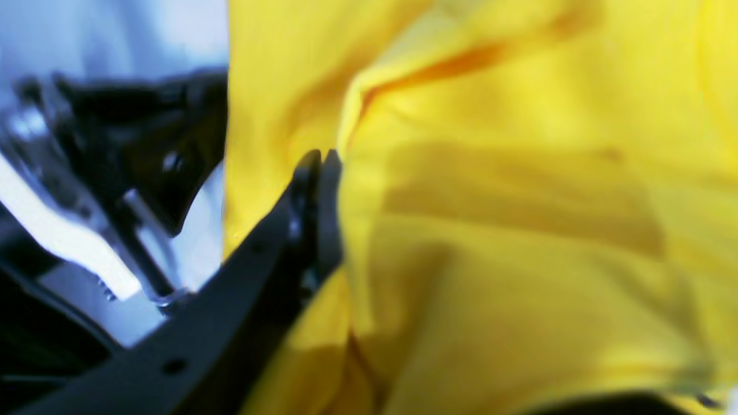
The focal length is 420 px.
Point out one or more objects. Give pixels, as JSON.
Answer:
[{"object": "T-shirt", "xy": [520, 197]}]

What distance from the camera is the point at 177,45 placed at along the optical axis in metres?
0.243

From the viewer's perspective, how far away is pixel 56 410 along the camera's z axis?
4.9cm

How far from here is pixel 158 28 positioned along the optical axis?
247 millimetres

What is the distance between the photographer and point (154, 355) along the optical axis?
2.34 inches

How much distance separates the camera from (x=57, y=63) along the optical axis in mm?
284

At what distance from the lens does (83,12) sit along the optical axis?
0.268 m

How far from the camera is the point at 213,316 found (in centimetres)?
6.7

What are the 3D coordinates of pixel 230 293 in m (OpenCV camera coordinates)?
(-0.024, 0.015, 0.072)

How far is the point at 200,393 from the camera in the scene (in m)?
0.054

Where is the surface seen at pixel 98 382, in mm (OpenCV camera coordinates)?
(-36, 23, 54)
